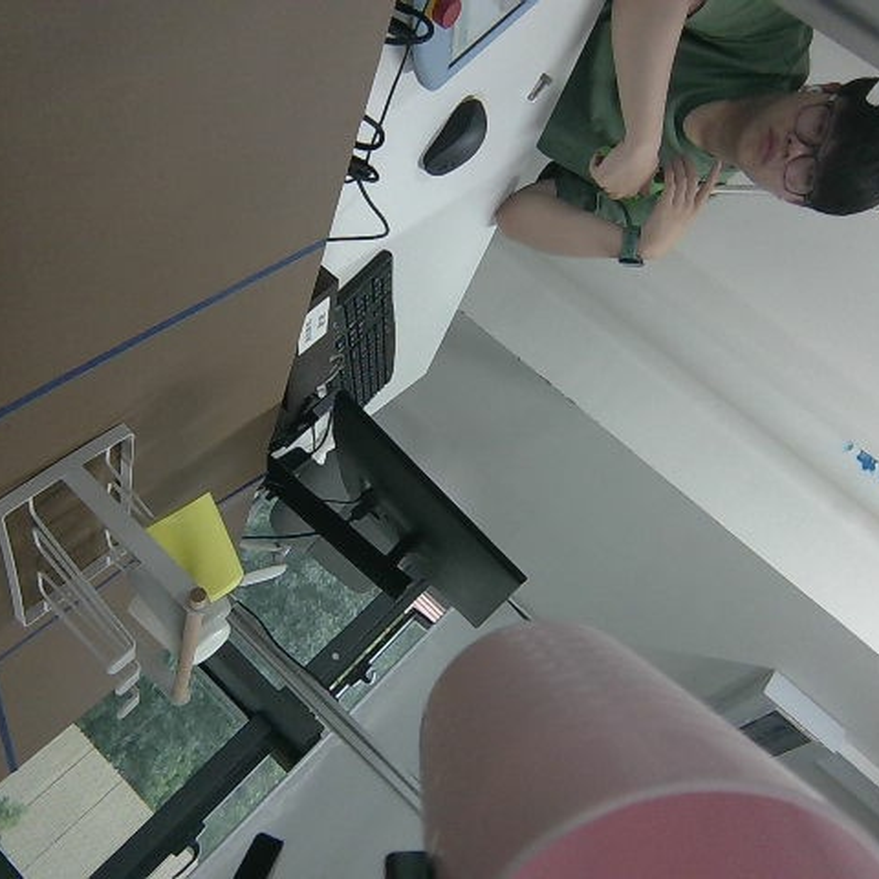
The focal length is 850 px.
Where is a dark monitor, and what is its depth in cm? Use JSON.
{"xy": [429, 539], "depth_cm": 115.9}
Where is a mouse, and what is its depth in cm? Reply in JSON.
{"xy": [460, 136], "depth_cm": 107.7}
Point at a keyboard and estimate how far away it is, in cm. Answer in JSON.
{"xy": [363, 312], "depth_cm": 122.9}
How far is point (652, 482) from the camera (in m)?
2.316
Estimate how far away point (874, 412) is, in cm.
252.7
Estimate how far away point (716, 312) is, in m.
2.670
